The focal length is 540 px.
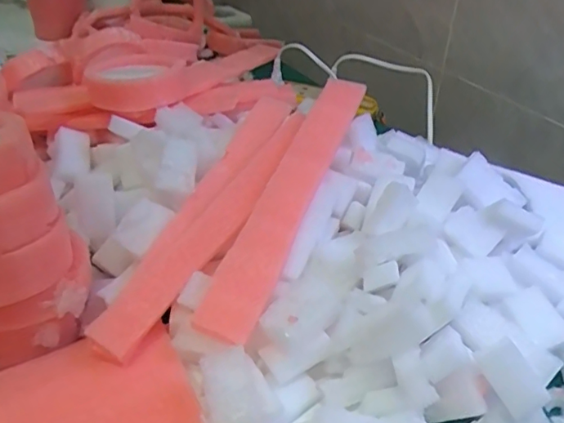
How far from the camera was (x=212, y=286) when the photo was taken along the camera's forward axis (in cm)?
40.8

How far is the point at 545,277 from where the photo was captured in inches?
16.77

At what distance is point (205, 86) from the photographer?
25.12 inches

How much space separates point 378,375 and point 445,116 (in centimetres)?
55.2

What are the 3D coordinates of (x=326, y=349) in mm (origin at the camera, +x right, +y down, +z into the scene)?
(32, 99, 384)

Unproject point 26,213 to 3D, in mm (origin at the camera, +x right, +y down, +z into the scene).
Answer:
(-160, 1, 337)

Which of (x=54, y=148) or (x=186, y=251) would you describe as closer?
(x=186, y=251)

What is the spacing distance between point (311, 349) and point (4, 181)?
228 mm

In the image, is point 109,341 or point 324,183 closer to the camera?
point 109,341

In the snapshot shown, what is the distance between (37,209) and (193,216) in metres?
0.137

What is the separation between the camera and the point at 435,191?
48.0cm

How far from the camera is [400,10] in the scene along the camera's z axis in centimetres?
88.3

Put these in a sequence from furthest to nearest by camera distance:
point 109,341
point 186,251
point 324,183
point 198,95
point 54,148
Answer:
point 198,95
point 54,148
point 324,183
point 186,251
point 109,341

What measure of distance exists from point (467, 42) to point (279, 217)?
0.467 m

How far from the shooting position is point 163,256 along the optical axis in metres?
0.423

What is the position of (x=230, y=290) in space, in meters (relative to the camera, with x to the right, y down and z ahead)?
(-0.038, 0.059, 0.402)

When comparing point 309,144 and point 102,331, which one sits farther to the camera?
point 309,144

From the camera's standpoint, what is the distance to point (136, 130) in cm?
51.0

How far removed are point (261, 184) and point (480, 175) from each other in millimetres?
201

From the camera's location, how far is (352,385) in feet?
1.225

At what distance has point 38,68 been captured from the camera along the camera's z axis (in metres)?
0.630

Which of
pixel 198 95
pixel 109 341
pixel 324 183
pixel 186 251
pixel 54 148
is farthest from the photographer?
pixel 198 95

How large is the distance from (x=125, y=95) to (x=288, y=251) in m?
0.267
